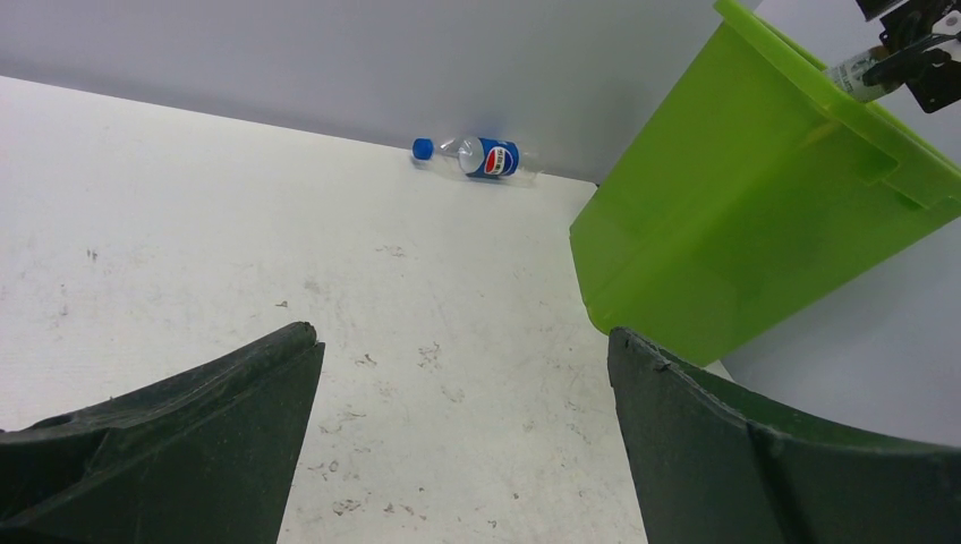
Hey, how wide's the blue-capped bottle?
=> 5.9 cm
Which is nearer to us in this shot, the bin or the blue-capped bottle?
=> the bin
